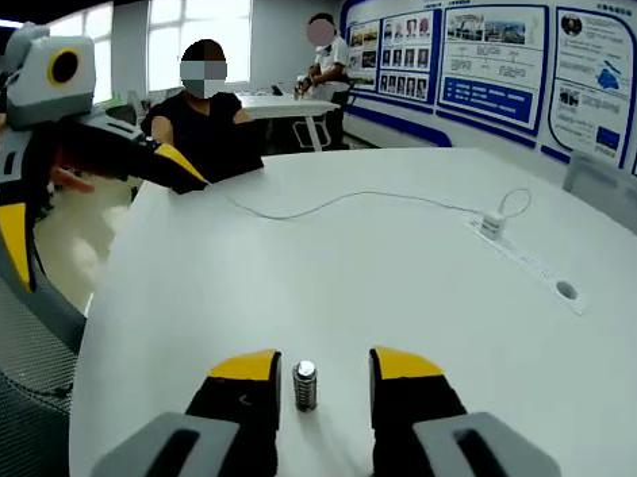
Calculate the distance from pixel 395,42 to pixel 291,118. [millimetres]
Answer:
1797
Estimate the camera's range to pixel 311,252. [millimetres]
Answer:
374
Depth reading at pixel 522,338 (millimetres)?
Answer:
236
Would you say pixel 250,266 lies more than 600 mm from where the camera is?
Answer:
Nope
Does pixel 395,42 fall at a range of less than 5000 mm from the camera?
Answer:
Yep
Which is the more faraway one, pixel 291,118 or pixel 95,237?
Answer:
pixel 291,118
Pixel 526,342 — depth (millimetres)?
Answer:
231
